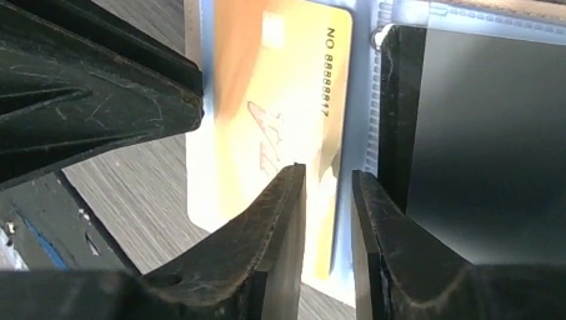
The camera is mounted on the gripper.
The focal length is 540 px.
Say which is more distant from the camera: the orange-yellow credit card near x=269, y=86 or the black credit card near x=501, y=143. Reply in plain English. Of the orange-yellow credit card near x=269, y=86 and the black credit card near x=501, y=143, the more remote from the camera is the orange-yellow credit card.
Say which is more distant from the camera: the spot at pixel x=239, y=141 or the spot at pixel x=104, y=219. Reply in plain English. Of the spot at pixel x=239, y=141 and the spot at pixel x=104, y=219, the more remote from the camera is the spot at pixel x=104, y=219.
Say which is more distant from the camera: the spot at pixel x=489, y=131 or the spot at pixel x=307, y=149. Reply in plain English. Of the spot at pixel x=489, y=131 and the spot at pixel x=307, y=149, the more remote from the camera is the spot at pixel x=307, y=149.
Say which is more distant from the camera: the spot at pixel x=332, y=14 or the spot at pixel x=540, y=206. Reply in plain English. Of the spot at pixel x=332, y=14 and the spot at pixel x=540, y=206, the more remote from the camera is the spot at pixel x=332, y=14.
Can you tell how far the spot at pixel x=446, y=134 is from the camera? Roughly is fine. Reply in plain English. Seen from the camera, the spot at pixel x=446, y=134 lies at a depth of 13 cm.
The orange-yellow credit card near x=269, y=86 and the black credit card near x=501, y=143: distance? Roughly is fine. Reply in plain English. The orange-yellow credit card near x=269, y=86 and the black credit card near x=501, y=143 sit about 7 cm from each other.
